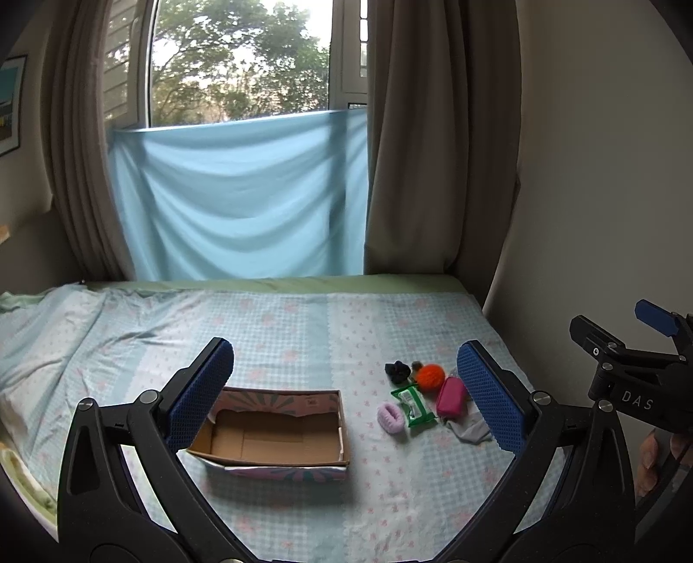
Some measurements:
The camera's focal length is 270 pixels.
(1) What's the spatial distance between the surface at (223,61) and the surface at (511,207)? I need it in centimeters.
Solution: 134.9
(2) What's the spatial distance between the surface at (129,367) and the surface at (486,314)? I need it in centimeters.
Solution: 135.2
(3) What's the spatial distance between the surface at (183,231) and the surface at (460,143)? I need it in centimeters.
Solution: 120.1
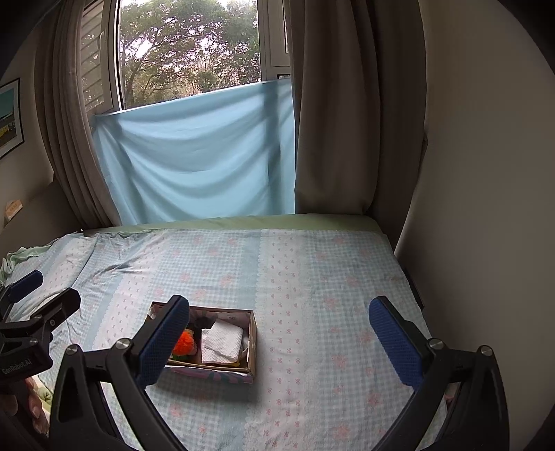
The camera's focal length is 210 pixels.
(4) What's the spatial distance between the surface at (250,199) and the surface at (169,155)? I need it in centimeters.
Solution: 52.7
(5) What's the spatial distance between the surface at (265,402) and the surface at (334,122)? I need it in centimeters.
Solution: 92.1
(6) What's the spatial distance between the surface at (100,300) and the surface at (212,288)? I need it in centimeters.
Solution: 51.2
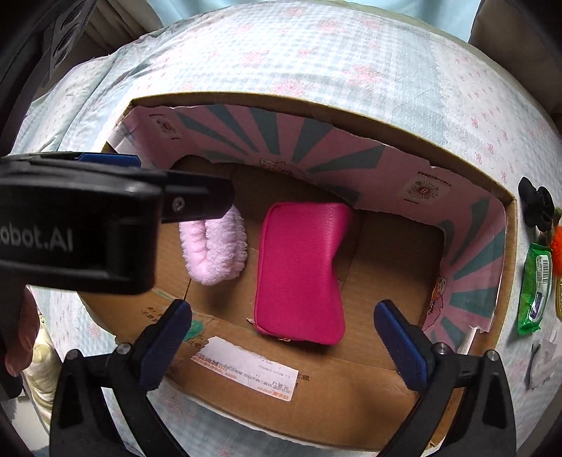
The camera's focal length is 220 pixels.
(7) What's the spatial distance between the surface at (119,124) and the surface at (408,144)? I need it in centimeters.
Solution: 21.8
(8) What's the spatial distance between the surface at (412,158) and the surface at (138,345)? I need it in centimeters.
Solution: 15.7
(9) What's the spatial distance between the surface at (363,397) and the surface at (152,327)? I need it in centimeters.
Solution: 13.1
